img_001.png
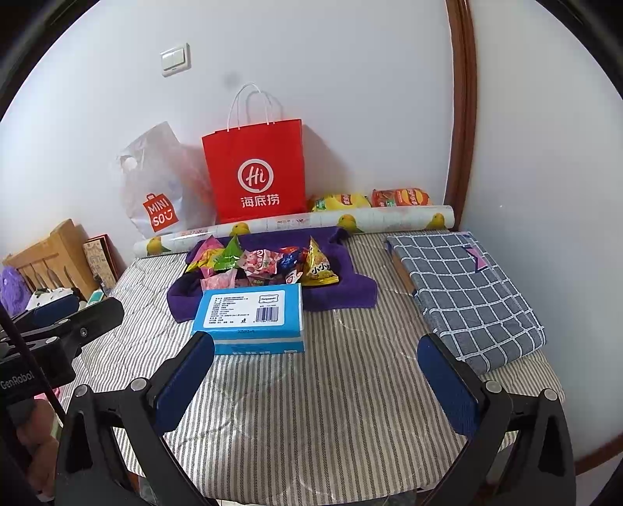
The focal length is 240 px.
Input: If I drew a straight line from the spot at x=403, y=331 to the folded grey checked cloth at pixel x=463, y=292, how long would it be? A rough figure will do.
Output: 140mm
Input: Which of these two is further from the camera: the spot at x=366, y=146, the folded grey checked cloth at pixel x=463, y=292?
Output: the spot at x=366, y=146
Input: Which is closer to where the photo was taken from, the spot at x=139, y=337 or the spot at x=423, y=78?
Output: the spot at x=139, y=337
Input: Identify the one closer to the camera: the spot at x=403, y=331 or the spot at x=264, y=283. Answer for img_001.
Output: the spot at x=403, y=331
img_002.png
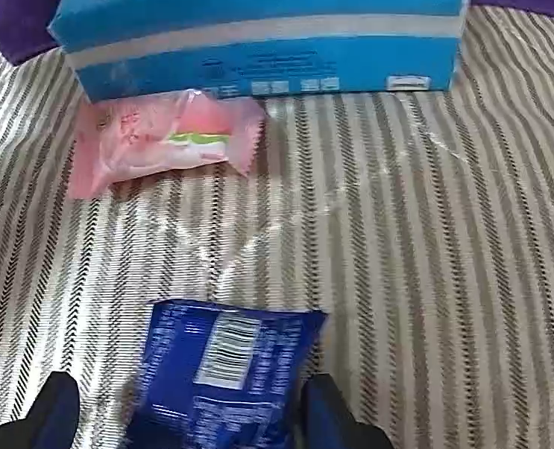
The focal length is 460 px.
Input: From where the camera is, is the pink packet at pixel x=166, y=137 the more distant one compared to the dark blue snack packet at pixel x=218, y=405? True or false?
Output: true
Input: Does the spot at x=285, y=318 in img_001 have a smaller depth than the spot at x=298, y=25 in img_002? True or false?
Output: false
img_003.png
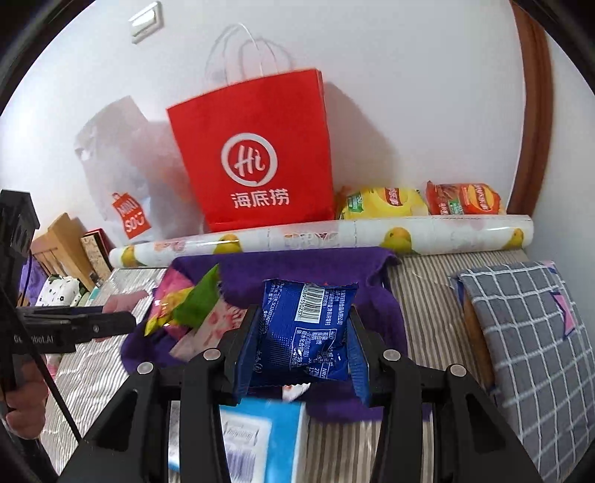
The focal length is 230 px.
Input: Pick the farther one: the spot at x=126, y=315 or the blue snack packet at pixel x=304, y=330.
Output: the spot at x=126, y=315
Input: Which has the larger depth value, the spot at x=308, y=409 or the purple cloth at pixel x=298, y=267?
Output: the purple cloth at pixel x=298, y=267
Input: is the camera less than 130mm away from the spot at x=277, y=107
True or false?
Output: false
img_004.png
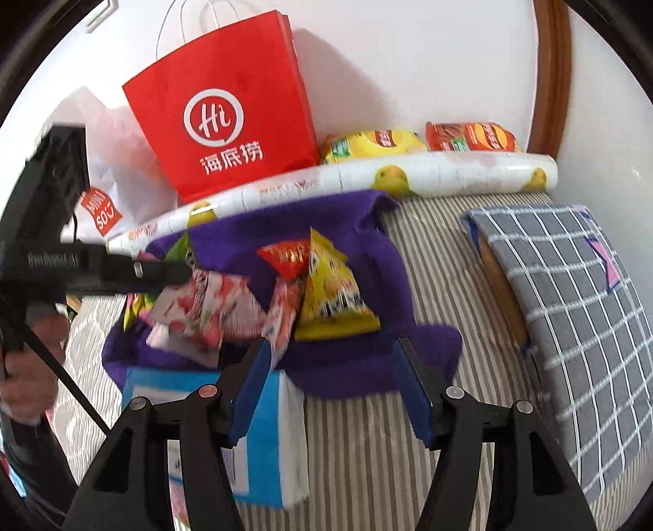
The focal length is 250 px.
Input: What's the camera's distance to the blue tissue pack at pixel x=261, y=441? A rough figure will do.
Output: 120mm
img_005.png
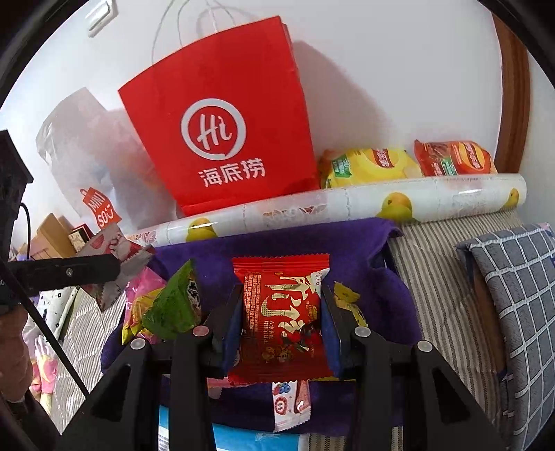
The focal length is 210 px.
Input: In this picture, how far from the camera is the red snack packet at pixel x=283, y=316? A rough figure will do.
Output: 99mm
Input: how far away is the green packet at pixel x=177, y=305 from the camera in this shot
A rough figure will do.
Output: 163mm
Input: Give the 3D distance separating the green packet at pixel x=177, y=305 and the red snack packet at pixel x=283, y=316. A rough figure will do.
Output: 114mm
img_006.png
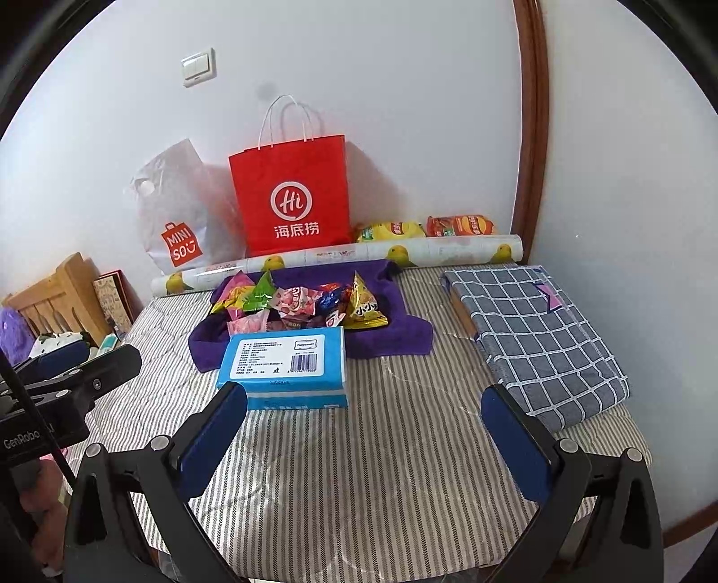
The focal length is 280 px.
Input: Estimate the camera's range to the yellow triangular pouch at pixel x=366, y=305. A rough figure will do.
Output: 418mm
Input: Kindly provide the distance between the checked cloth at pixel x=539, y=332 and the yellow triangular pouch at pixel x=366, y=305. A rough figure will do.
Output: 279mm
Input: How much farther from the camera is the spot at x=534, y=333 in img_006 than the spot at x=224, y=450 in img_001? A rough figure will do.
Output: 160mm
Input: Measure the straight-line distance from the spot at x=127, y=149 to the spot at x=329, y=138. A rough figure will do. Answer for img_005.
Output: 350mm
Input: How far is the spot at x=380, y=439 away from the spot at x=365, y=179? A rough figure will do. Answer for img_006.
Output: 557mm
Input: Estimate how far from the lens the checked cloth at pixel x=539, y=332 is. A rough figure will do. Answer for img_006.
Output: 373mm
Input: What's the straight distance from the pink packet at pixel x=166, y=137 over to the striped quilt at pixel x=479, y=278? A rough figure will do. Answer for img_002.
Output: 117mm
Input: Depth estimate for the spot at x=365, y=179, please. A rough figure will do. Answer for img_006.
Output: 613mm
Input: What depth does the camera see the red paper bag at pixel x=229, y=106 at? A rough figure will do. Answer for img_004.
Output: 238mm
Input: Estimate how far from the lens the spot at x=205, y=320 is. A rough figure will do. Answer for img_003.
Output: 204mm
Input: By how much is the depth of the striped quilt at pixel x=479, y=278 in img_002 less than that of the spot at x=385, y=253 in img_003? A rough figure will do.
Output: 141mm
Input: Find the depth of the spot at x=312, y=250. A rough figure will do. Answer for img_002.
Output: 150mm
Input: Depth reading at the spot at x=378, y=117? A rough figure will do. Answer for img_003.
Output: 346mm
